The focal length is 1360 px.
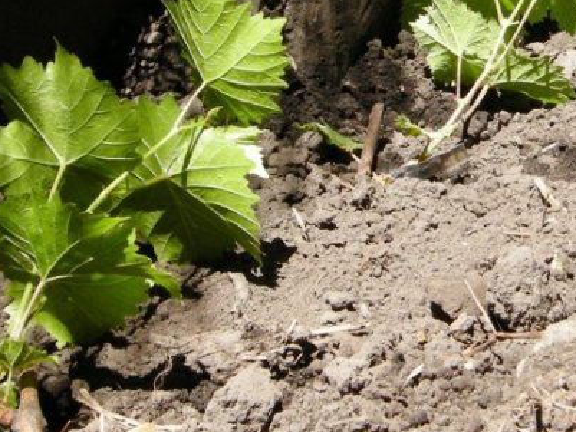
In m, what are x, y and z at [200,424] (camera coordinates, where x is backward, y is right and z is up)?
(-2.23, -0.14, -0.34)

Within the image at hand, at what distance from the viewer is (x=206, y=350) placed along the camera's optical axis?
243cm

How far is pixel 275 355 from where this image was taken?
2.34 metres

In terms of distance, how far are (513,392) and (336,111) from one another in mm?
1045

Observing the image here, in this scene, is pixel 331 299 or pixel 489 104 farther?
pixel 489 104

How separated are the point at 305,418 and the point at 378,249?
0.53 meters

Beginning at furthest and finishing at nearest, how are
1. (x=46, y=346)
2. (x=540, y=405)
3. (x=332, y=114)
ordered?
(x=332, y=114) → (x=46, y=346) → (x=540, y=405)

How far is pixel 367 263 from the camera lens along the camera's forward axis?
2611 millimetres

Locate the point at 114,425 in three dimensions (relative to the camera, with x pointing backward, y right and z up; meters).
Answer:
(-2.25, -0.29, -0.34)

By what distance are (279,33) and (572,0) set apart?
75 cm

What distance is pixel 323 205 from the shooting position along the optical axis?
9.22 feet

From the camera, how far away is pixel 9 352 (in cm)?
226

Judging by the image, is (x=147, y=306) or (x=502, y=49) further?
(x=502, y=49)

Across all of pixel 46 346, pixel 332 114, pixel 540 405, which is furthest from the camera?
pixel 332 114

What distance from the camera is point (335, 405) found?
2216mm

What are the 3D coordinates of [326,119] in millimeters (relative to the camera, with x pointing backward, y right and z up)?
(-3033, 86, 214)

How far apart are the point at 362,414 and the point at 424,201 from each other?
2.20 ft

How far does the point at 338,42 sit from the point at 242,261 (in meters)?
0.64

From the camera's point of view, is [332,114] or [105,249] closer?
[105,249]

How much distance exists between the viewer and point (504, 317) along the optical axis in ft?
7.62

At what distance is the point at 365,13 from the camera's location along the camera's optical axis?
310cm

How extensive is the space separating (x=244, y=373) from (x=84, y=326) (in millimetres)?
312

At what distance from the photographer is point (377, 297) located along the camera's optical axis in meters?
2.50
